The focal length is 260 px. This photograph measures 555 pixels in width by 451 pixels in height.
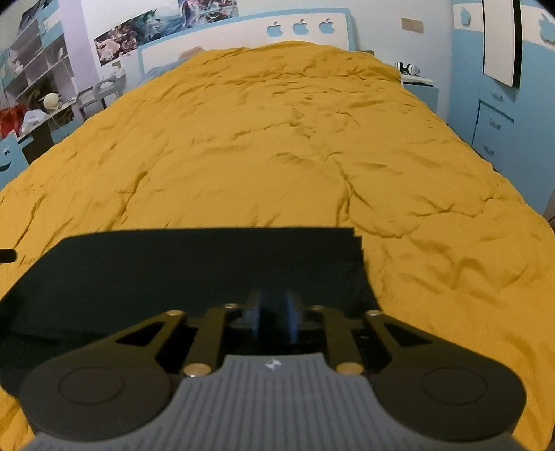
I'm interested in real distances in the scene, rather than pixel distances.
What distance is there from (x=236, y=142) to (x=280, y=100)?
1.056ft

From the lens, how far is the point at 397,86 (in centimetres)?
80.7

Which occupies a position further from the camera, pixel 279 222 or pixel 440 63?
pixel 440 63

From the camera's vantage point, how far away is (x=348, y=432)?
0.128 feet

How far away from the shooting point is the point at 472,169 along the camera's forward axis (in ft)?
1.039

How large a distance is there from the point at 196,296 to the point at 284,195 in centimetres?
17.7

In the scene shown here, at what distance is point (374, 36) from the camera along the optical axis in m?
1.247

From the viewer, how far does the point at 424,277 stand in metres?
0.196

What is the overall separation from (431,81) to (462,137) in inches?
20.65

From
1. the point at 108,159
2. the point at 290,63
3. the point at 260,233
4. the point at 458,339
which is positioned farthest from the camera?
the point at 290,63

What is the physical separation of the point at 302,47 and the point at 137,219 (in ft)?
4.007

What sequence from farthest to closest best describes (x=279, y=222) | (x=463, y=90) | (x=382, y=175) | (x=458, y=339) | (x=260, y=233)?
(x=463, y=90)
(x=382, y=175)
(x=279, y=222)
(x=260, y=233)
(x=458, y=339)

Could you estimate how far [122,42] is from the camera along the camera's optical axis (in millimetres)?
1308

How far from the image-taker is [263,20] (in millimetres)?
1239

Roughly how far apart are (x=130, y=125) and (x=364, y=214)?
35.91 inches

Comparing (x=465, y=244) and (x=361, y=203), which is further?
(x=361, y=203)

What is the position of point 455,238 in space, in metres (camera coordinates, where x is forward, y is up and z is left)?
(0.218, -0.006, -0.179)

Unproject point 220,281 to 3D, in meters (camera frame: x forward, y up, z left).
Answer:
(0.181, -0.035, 0.041)

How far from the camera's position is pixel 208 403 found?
46 mm

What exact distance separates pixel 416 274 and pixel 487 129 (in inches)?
62.30

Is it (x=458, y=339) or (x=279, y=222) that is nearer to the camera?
(x=458, y=339)

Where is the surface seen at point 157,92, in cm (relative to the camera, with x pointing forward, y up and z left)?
(99.8, 65.3, 56.1)

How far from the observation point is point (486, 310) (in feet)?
0.511
